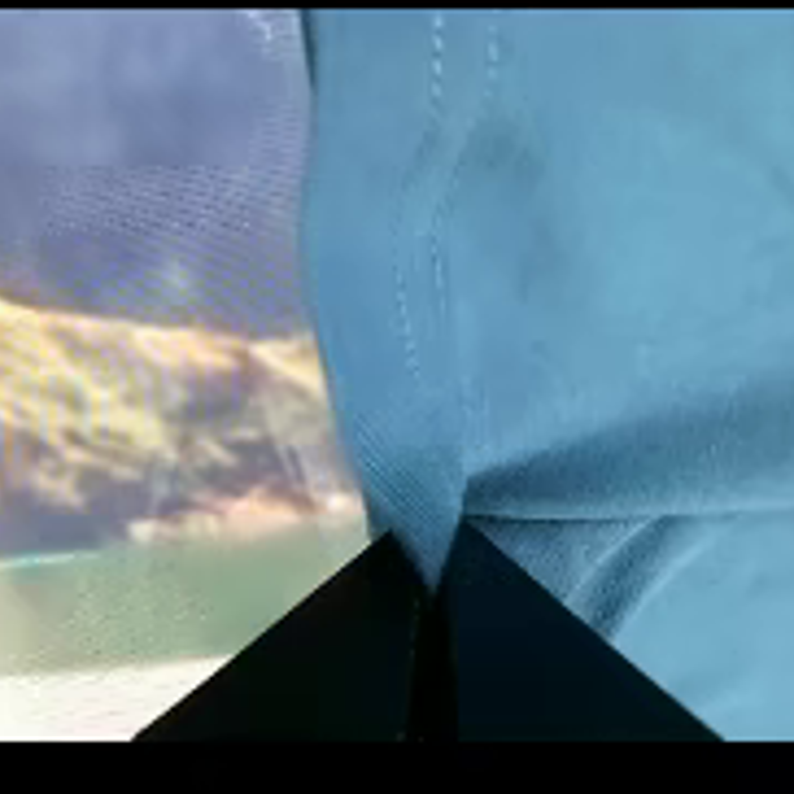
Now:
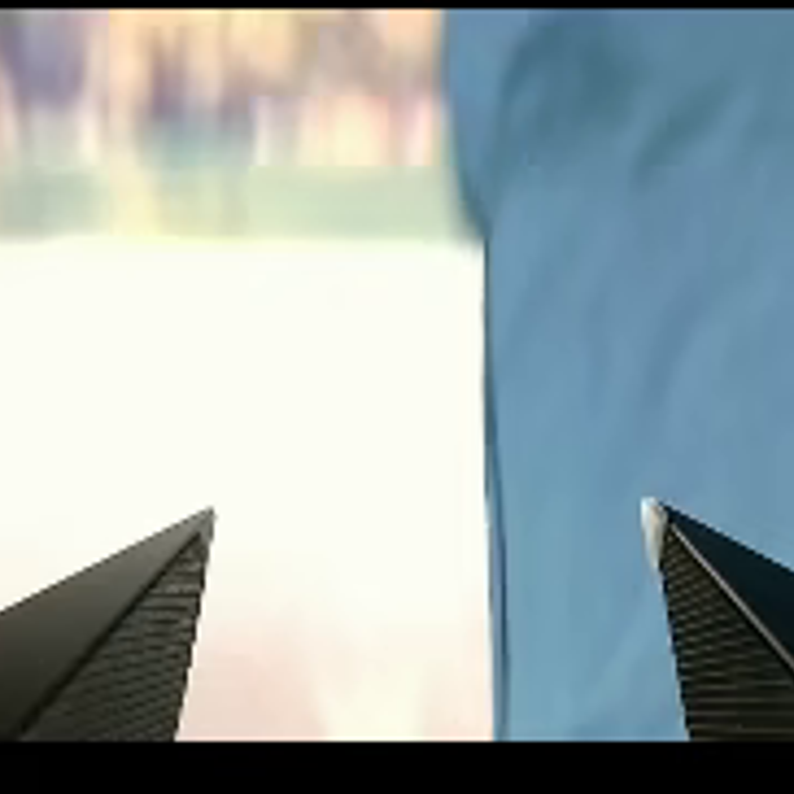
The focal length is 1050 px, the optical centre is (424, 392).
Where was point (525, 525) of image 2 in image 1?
out of view
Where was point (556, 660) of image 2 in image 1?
out of view
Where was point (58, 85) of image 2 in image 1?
out of view
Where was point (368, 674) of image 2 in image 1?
out of view
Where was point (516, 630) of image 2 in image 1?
out of view
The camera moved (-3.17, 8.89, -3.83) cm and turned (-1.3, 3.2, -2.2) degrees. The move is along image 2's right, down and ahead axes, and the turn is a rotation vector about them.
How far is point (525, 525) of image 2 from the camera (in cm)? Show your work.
In image 1: out of view, so can't triangulate
Depth by eye: about 31.9 cm
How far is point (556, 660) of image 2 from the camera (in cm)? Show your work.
In image 1: out of view, so can't triangulate
Depth by eye: about 35.9 cm
